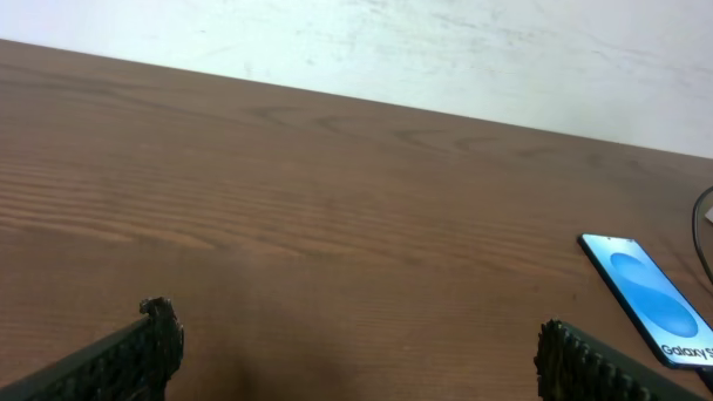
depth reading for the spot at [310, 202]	381 mm.
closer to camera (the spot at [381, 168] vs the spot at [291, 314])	The spot at [291, 314].
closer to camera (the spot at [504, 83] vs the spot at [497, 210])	The spot at [497, 210].
